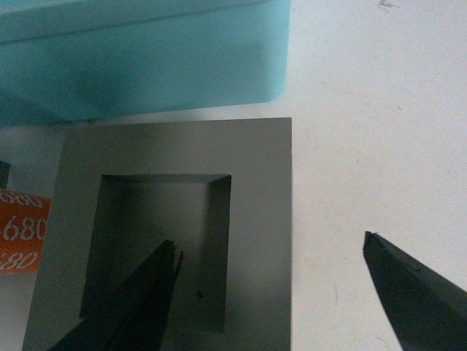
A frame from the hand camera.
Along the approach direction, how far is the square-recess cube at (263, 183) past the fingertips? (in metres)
It's 0.009 metres.

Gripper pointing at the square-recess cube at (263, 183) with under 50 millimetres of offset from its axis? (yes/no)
yes

